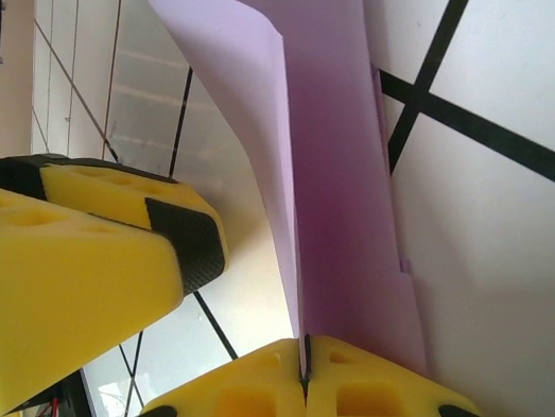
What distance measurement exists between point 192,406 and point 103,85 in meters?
0.24

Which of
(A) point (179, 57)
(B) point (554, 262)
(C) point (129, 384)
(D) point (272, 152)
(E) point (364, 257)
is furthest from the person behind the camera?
(C) point (129, 384)

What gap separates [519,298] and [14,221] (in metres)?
0.09

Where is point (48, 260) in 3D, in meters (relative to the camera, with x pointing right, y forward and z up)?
(-0.041, 0.077, -0.009)

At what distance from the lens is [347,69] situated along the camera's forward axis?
0.295 ft

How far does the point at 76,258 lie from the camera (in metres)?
0.08

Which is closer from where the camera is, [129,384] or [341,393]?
[341,393]

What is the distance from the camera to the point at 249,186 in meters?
0.13

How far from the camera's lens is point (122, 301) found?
8.3 cm

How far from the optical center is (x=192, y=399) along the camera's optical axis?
0.220 ft

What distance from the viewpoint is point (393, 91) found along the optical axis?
84mm

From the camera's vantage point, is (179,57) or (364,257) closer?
(364,257)

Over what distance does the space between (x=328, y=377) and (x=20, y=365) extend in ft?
0.18

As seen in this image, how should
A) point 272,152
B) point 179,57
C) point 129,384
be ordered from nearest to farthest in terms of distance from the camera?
point 272,152 → point 179,57 → point 129,384

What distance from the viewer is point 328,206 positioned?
0.315 feet

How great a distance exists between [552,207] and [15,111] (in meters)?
0.61

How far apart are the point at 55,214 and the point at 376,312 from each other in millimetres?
69

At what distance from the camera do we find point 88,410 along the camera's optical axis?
1.108 ft

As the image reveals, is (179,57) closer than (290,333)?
No

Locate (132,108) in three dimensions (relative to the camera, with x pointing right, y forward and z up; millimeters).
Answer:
(-73, 215, 51)

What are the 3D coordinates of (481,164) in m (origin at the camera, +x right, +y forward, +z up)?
(0.035, 0.070, 0.007)

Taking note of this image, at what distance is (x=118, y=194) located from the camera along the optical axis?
114mm
